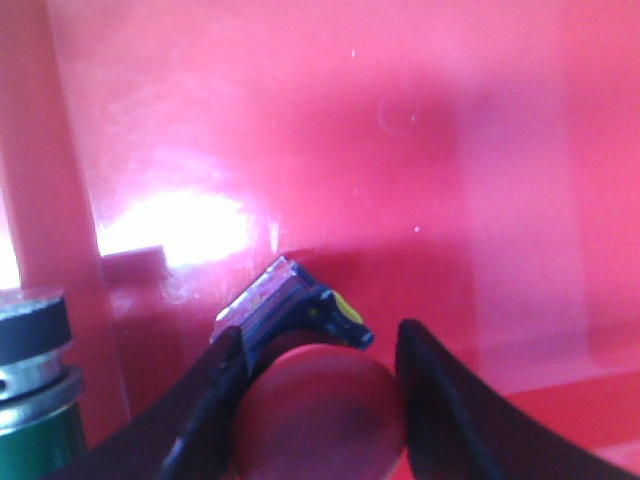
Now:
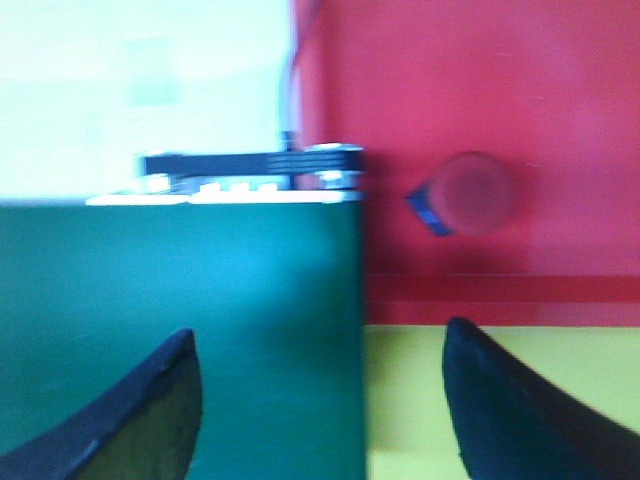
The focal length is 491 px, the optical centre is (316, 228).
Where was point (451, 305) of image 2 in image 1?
out of view
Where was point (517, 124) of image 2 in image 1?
[370, 158]
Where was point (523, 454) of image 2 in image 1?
on the gripper
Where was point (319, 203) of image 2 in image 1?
out of view
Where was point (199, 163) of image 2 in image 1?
out of view
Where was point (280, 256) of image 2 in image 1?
out of view
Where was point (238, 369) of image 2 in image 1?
out of view
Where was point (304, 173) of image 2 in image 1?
out of view
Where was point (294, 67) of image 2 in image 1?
out of view
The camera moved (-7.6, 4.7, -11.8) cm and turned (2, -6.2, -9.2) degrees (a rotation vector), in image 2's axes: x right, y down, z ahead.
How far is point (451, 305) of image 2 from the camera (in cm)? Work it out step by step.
In image 1: out of view, so can't triangulate
Depth by eye: about 26.9 cm
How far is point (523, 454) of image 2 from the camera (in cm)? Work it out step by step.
In image 1: it moves with the camera, so can't triangulate
Depth by eye: about 7.6 cm
